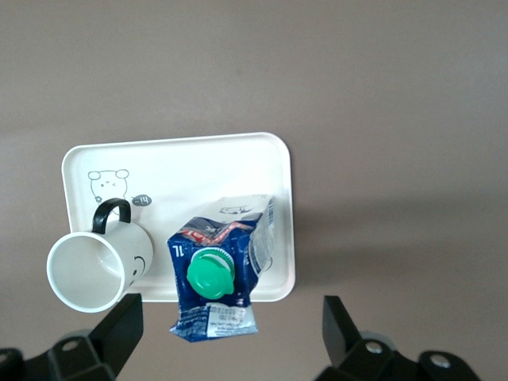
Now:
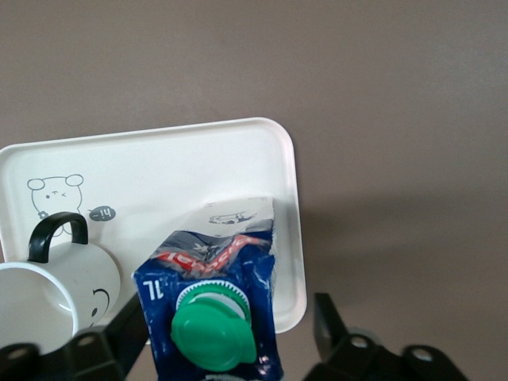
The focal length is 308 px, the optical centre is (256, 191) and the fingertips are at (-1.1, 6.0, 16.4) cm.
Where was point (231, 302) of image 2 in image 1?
[222, 260]
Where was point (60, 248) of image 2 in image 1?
[111, 224]
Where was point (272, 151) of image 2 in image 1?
[274, 158]
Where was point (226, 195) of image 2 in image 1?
[236, 191]
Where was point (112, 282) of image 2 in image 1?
[147, 253]
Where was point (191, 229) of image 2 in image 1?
[206, 216]
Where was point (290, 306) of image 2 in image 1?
[283, 282]
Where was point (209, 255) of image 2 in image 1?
[215, 234]
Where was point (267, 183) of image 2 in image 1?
[269, 184]
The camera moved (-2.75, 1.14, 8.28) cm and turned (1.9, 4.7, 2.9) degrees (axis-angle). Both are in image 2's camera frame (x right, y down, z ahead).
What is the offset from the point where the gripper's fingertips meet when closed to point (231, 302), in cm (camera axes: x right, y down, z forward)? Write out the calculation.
In image 1: (222, 260)
Lens distortion: small
With the camera's turn undone = (222, 260) rotated by (-1.9, -4.7, -2.9) degrees = (200, 274)
Parallax in x = 200 - 231 = -31 px
Pixels from centre = 200 - 256 = -56 px
Depth = (focal length · move right - pixels from centre · move ahead) / parallax = (308 · (-2.75) - (-56) · 8.28) / (-31) = (-847 - (-463.68)) / (-31) = -383.32 / (-31) = 12.4 cm
Right of the camera = (x - centre x) · depth / focal length = (231 - 256) · 12.4 / 308 = -1.0 cm
Down from the camera = (y - centre y) · depth / focal length = (302 - 191) · 12.4 / 308 = 4.5 cm
Offset = (right, down, depth) - fingertips = (-1.0, 4.5, 12.4) - (-1.1, 6.0, 16.4) = (0.1, -1.5, -4.0) cm
Between the fingers? no
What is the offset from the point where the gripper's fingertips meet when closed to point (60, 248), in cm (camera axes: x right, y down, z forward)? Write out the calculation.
In image 1: (111, 224)
Lens distortion: small, but there's too little parallax to triangulate reliably
Depth by eye ≈ 28.3 cm
Right of the camera ≈ -18.2 cm
Down from the camera ≈ 5.2 cm
Offset = (right, down, depth) - fingertips = (-18.2, 5.2, 28.3) - (-1.1, 6.0, 16.4) = (-17.1, -0.8, 11.9) cm
Between the fingers? no
